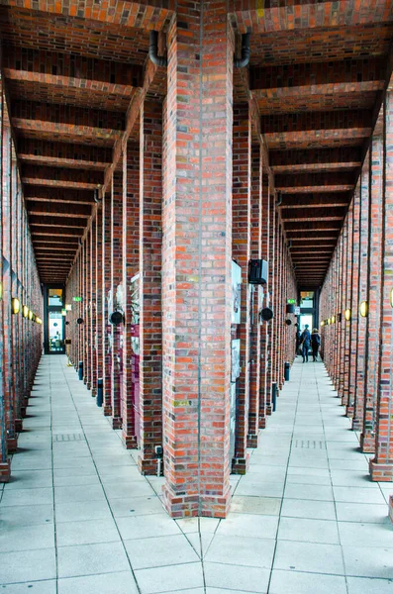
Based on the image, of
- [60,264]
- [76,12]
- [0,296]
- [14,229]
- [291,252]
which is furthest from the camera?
[60,264]

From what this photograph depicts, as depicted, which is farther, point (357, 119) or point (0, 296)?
point (357, 119)

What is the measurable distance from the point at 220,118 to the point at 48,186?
29.7 ft

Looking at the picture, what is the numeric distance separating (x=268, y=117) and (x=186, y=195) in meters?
4.35

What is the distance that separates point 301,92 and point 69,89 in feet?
11.2

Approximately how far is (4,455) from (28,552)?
2.52 m

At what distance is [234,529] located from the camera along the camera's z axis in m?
5.50

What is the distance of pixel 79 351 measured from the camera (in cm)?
2212

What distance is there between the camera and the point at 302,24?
611cm

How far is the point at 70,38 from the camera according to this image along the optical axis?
6.99 metres

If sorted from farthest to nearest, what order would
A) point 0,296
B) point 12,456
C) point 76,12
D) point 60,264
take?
1. point 60,264
2. point 12,456
3. point 0,296
4. point 76,12

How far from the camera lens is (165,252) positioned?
21.2ft

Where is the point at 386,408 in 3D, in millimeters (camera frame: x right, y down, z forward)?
(2431, 1424, 7230)

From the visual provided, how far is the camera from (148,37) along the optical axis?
692cm

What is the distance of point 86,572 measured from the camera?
4559 millimetres

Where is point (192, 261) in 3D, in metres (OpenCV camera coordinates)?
(-0.04, -0.37, 5.88)

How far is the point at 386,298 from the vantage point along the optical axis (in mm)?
7309

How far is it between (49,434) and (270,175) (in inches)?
267

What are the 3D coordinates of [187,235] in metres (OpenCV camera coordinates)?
(-0.09, -0.64, 5.86)

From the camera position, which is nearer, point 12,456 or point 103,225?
point 12,456

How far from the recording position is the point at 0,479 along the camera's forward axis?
23.6ft

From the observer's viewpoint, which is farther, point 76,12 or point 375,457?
point 375,457

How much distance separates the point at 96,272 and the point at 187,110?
29.1 ft
